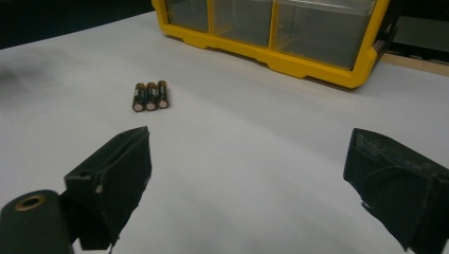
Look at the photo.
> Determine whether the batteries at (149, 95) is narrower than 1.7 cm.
no
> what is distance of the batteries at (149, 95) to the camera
28.7 cm
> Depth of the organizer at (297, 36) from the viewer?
31.0 cm
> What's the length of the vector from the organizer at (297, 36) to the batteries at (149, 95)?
21.0 cm
